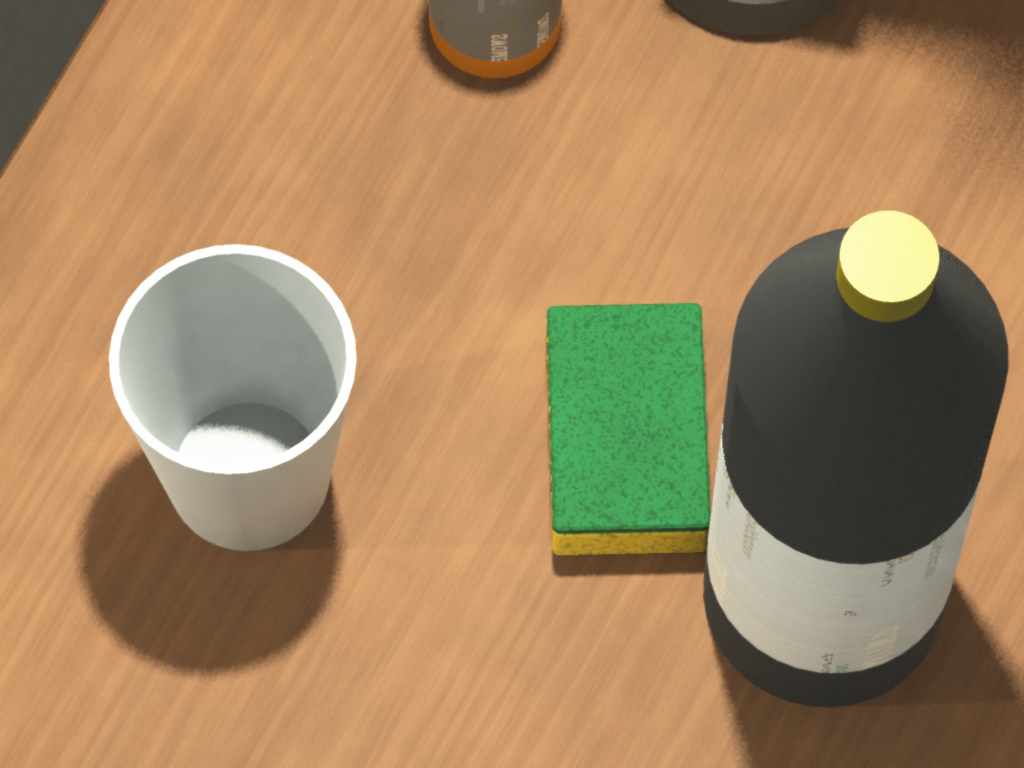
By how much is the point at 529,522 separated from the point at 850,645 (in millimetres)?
149

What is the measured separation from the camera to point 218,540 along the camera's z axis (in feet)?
5.663

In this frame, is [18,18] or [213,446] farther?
[18,18]

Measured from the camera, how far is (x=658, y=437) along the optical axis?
5.642 ft

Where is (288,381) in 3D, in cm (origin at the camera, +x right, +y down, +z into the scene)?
(-8.1, -0.1, 172.8)

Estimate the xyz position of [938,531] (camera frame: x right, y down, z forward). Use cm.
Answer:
(14.0, 4.9, 156.6)

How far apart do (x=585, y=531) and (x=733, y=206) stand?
153mm

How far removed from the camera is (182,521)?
1739 mm

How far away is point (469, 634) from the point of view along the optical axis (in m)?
1.723

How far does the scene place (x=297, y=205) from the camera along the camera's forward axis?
1785mm

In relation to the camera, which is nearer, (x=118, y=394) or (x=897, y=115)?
(x=118, y=394)

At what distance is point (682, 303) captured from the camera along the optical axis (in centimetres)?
174.0

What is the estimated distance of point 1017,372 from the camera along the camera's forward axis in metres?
1.761

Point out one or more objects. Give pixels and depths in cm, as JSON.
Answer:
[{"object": "sponge", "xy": [627, 429], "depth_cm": 172.1}, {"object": "cup", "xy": [236, 389], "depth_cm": 174.2}]

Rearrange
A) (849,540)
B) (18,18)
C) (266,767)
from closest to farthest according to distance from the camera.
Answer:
(849,540), (266,767), (18,18)

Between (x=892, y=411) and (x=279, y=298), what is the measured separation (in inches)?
11.17

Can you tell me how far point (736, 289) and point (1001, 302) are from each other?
0.099 m

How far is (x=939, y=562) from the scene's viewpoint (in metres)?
1.603
